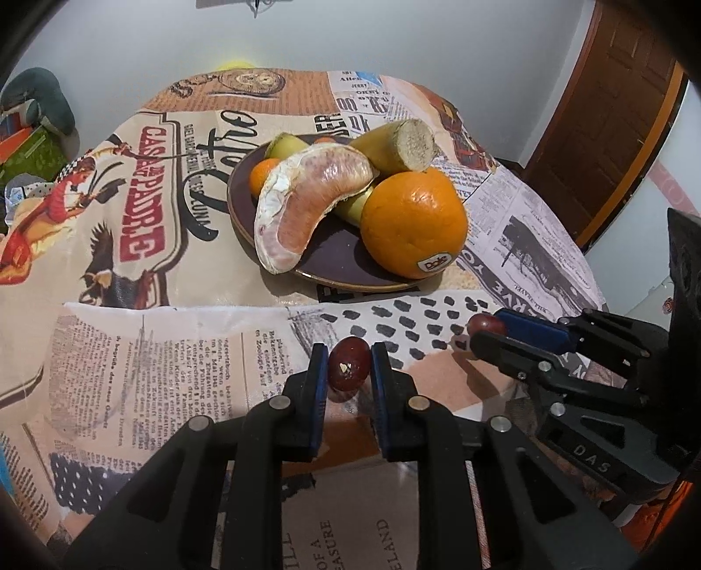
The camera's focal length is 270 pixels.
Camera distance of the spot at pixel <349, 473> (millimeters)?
The spot at pixel <349, 473> sits about 109 mm away.
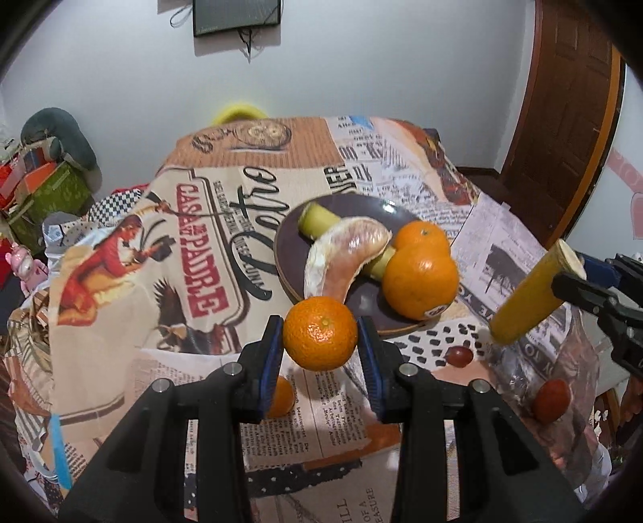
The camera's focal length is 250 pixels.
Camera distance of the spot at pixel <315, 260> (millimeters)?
The spot at pixel <315, 260> sits about 197 mm away.
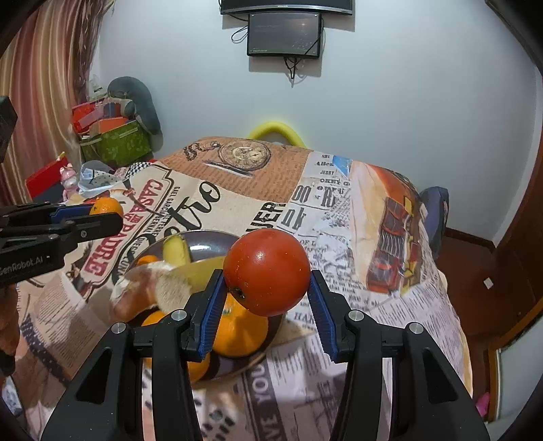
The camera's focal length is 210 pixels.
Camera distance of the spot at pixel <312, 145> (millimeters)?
The spot at pixel <312, 145> sits about 1171 mm away.
